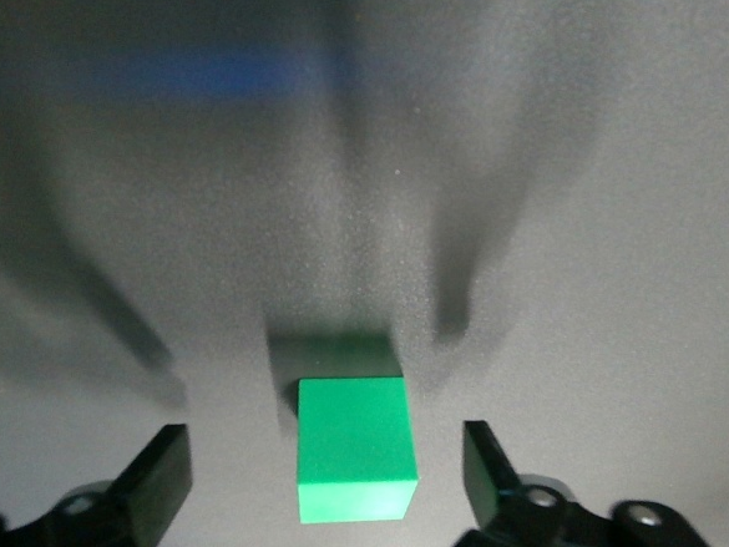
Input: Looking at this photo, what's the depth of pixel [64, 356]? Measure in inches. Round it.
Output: 5
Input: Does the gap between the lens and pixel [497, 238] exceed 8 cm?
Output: yes
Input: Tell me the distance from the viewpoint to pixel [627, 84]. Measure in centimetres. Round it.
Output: 9
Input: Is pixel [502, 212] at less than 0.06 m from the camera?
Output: no
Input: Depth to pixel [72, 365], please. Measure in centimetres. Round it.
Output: 14
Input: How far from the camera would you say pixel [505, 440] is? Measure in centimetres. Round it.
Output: 20
